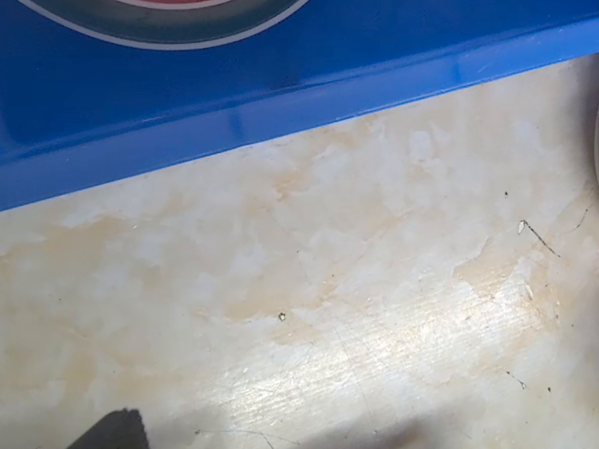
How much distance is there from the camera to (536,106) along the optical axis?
0.894 feet

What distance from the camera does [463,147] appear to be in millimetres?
271

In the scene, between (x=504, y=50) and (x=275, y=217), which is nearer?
(x=504, y=50)

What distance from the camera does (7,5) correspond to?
233 millimetres

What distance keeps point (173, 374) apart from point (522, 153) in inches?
8.46

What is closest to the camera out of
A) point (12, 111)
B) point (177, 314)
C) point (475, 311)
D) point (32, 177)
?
point (32, 177)

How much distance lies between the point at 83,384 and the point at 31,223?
2.92 inches

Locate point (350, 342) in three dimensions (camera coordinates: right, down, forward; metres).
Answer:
(0.030, 0.058, 0.283)

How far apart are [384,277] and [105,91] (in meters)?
0.16

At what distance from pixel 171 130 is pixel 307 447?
0.20 metres

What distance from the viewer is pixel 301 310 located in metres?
0.28

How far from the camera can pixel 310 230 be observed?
269 millimetres

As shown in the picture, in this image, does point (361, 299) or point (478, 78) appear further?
point (361, 299)

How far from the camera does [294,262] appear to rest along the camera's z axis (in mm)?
271

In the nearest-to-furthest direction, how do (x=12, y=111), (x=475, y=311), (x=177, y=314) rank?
(x=12, y=111), (x=177, y=314), (x=475, y=311)

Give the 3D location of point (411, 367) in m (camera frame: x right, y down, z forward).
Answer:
(0.065, 0.073, 0.291)

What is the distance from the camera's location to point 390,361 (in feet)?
0.95

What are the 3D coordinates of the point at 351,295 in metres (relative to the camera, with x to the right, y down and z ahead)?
(0.030, 0.034, 0.278)

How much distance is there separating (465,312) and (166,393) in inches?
6.36

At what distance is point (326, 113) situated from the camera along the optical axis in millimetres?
164

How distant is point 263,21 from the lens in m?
0.22

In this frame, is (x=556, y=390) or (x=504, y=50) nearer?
(x=504, y=50)
